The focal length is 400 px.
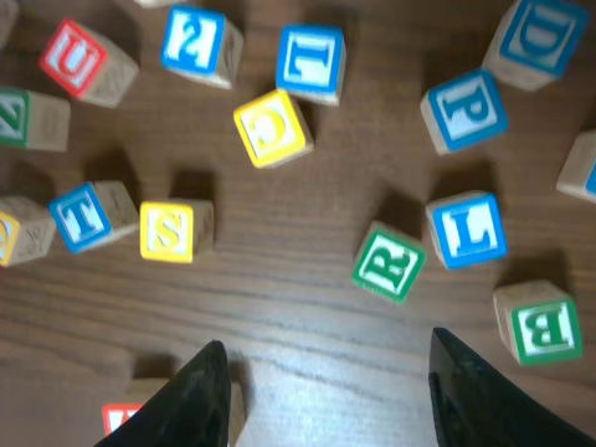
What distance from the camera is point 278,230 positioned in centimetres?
23.8

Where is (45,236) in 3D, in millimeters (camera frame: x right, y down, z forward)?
(-157, 8, 258)

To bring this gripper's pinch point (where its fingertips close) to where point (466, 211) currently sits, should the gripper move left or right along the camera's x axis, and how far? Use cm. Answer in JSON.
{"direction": "right", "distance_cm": 7.6}

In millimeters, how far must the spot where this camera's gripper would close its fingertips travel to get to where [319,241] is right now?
142

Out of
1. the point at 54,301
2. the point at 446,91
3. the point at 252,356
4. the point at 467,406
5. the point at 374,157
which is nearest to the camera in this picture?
the point at 467,406

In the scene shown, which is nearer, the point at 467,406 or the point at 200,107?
the point at 467,406

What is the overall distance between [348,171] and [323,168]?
14 mm

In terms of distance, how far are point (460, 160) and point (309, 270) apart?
10.4 cm

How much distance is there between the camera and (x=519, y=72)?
184mm

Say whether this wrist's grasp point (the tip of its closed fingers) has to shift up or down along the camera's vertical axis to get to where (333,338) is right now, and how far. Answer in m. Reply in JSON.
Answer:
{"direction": "down", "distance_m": 0.034}

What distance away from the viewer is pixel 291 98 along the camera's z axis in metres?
0.200

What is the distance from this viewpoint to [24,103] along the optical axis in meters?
0.224

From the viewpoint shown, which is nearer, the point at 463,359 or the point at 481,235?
the point at 463,359

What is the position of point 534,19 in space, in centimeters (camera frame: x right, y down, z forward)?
(10.6, -9.1, 17.3)

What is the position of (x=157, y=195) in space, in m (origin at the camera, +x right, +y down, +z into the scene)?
(-0.085, -0.017, 0.249)

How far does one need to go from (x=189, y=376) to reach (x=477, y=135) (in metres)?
0.166

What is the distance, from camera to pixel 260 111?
0.657 feet

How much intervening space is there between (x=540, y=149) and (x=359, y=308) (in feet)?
0.433

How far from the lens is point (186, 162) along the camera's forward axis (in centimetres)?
24.3

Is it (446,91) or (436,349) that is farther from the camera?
(446,91)

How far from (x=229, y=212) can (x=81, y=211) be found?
0.261ft

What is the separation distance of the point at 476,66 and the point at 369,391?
19.5cm

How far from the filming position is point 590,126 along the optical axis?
7.91 inches

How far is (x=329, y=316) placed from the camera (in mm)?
239

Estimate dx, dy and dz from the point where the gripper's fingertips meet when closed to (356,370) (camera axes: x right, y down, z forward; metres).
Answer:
(0.031, 0.054, 0.146)

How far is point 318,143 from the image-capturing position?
8.97 inches

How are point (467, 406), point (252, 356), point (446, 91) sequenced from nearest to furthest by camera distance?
point (467, 406), point (446, 91), point (252, 356)
